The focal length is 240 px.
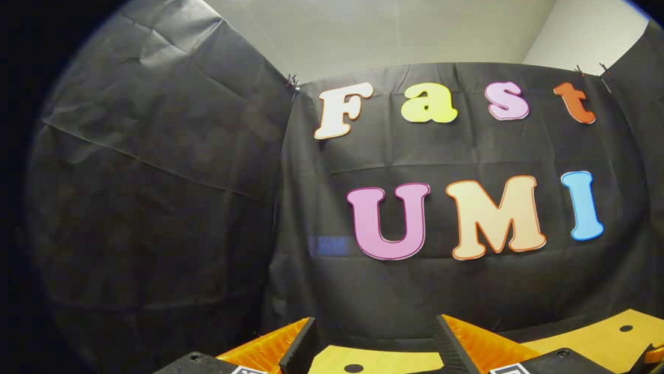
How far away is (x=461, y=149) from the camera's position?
29.50 inches

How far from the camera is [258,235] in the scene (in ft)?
2.86

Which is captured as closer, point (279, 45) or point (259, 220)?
point (259, 220)

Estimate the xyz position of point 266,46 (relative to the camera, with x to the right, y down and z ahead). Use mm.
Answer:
(-793, -1710, 2058)

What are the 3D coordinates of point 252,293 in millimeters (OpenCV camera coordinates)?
(-314, 429, 759)

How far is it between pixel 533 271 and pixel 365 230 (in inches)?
24.19

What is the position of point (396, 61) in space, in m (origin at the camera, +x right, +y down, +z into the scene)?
(0.610, -1.535, 2.135)

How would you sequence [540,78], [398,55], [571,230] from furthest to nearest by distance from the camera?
1. [398,55]
2. [540,78]
3. [571,230]

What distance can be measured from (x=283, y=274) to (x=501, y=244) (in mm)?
816

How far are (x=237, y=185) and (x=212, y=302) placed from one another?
0.45 metres

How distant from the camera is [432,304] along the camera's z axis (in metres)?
0.63

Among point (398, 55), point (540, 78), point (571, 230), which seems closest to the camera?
point (571, 230)

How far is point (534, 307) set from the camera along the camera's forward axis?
452 millimetres

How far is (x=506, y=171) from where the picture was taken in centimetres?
64.5

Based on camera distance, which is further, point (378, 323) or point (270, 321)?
point (270, 321)

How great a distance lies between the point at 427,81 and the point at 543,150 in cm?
59.7

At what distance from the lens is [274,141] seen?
1043 millimetres

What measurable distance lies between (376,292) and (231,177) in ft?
2.20

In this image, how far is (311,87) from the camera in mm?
1207

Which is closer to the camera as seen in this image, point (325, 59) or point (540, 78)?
point (540, 78)

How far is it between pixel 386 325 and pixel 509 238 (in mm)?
538

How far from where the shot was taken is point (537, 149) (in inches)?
23.62

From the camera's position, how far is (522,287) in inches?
19.66
